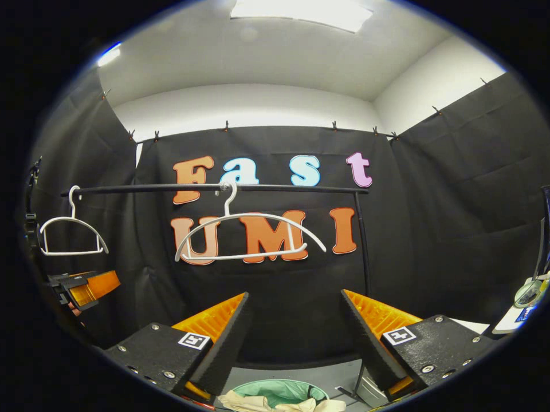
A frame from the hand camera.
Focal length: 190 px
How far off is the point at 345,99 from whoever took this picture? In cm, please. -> 232 centimeters
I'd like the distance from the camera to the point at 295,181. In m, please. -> 1.21 meters
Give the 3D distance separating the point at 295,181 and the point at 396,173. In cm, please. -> 91 centimeters
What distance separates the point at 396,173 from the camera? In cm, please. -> 131 centimeters
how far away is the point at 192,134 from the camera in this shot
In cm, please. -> 124 centimeters
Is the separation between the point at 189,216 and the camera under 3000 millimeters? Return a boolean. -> True
